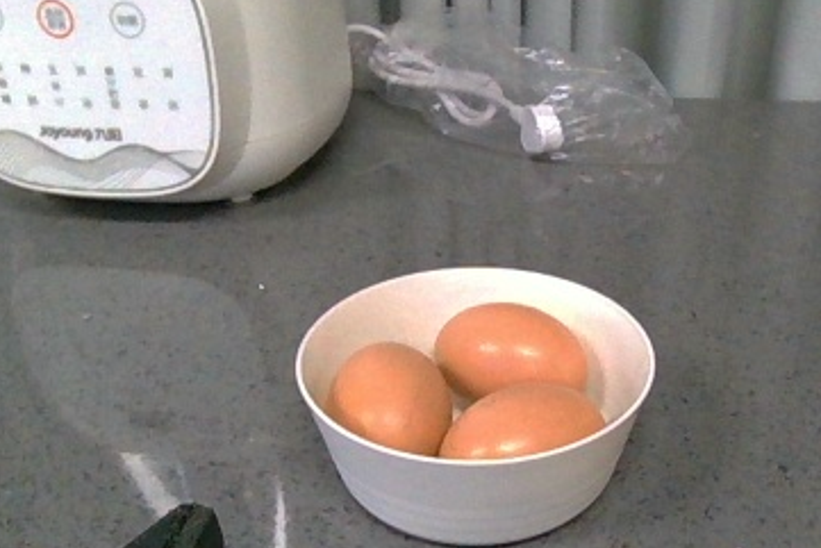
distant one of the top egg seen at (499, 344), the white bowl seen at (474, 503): The top egg
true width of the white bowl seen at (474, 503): 10.8 cm
